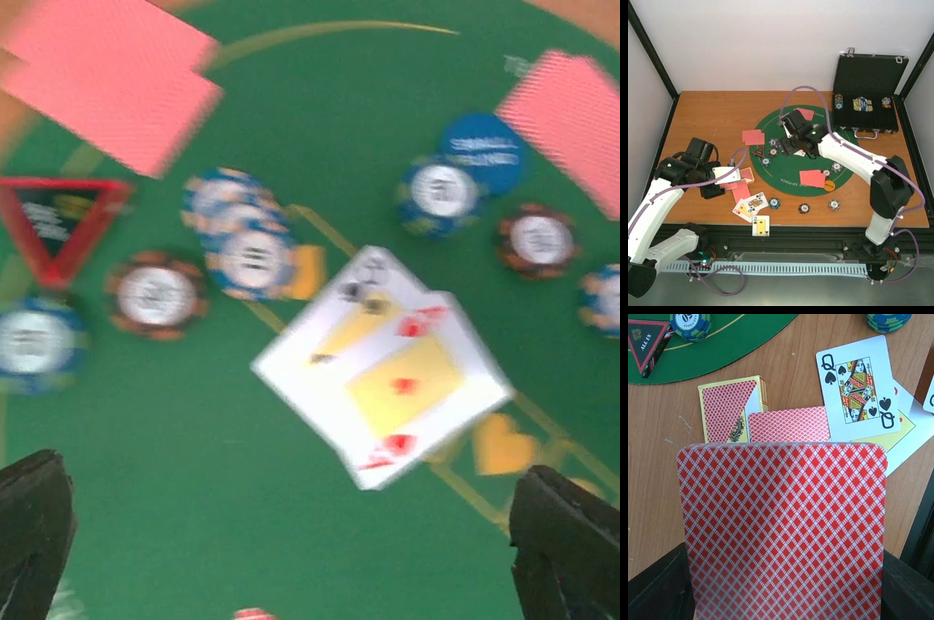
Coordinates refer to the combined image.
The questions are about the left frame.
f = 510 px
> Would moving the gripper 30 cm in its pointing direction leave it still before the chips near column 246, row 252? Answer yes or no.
no
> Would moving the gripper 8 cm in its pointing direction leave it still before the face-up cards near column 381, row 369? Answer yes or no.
yes
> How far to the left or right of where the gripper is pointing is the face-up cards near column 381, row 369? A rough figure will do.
Should be 4 cm right.
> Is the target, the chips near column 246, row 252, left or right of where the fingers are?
That's left.
